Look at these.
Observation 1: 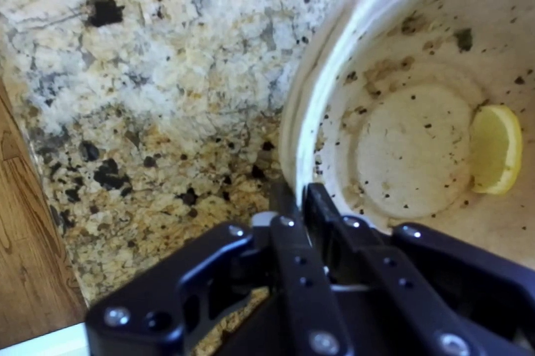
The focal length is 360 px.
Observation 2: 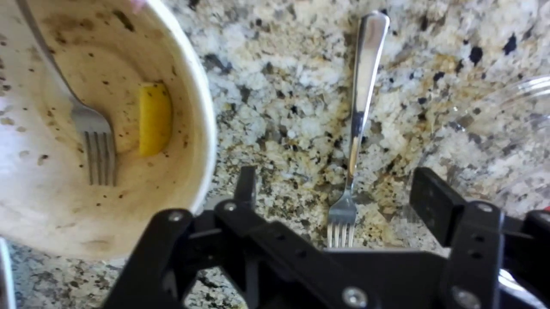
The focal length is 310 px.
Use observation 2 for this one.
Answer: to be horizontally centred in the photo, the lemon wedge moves right.
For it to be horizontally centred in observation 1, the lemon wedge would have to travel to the left.
